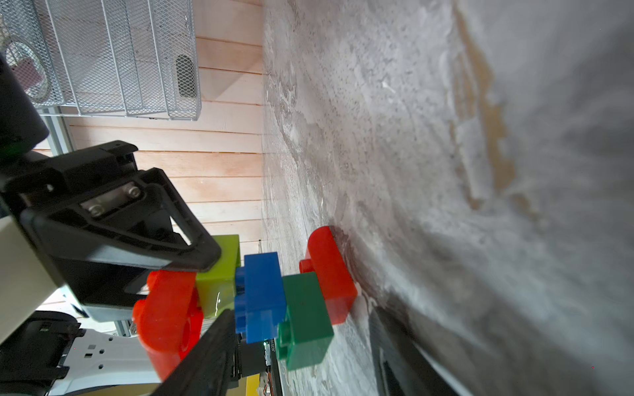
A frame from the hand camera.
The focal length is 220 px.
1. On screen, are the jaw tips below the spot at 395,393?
No.
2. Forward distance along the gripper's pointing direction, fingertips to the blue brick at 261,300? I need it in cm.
0.9 cm.
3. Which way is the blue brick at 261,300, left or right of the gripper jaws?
Left.
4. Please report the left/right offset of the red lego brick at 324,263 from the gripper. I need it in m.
0.011 m to the right.
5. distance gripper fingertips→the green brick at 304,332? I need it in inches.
0.2 in.
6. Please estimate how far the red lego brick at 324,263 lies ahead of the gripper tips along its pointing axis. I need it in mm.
36 mm.
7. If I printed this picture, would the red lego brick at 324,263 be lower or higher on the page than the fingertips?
Higher.
